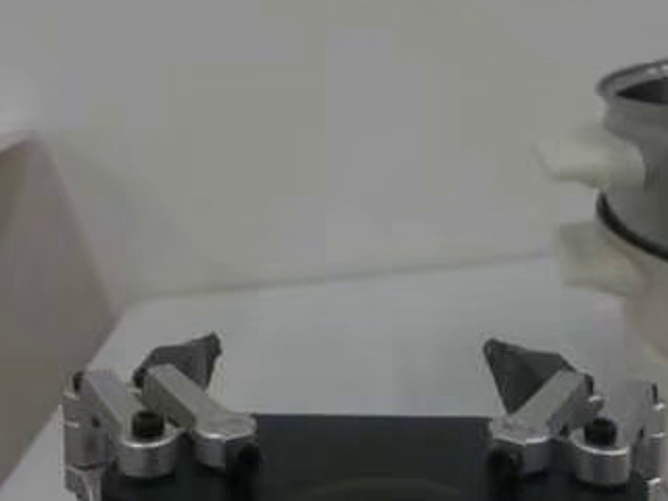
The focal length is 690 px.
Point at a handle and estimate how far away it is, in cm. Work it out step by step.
Pixel: (591, 159)
Edge pixels: (539, 156), (641, 156)
Apparent size = 641 - 539 = 102 px
True size ≈ 5.1 cm
Depth = focal length × true size / apparent size = 690 × 5.1 / 102 = 34.5 cm
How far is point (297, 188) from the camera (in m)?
0.721
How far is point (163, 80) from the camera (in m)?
0.704
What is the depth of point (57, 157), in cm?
73.1
